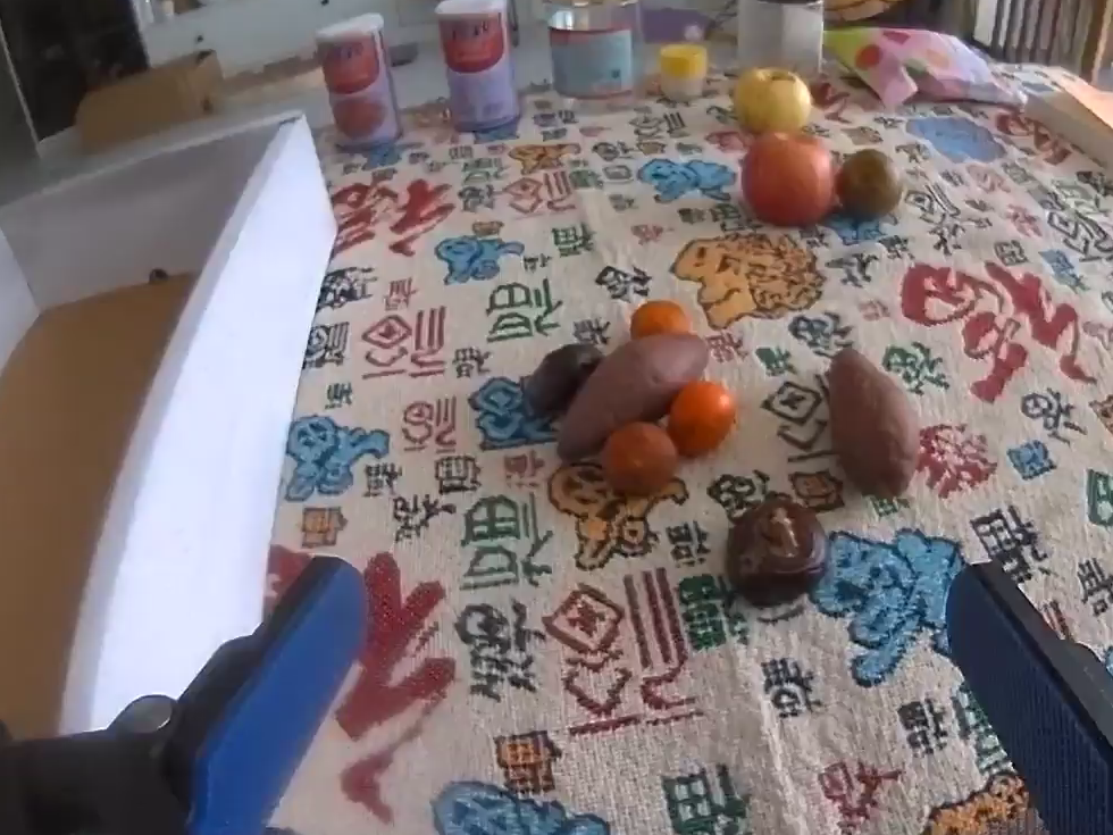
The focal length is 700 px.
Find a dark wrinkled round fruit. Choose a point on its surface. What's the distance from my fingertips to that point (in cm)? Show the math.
Where the fingertips would meet: at (650, 547), depth ≈ 13.1 cm
Dark wrinkled round fruit: at (777, 548), depth ≈ 26.0 cm
Forward = object depth - fingertip depth = 26.0 - 13.1 = 12.9 cm
Right of the fingertips ≈ 4.8 cm
Down from the fingertips ≈ 3.6 cm
Distance = √(forward² + right² + down²) = √(12.9² + 4.8² + 3.6²) = 14.2 cm
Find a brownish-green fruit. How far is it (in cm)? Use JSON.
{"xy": [865, 178], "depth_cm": 45.2}
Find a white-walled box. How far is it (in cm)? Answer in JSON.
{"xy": [102, 451], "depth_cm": 32.3}
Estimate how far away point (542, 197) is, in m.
0.510
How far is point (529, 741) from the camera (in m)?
0.226
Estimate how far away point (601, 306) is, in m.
0.409
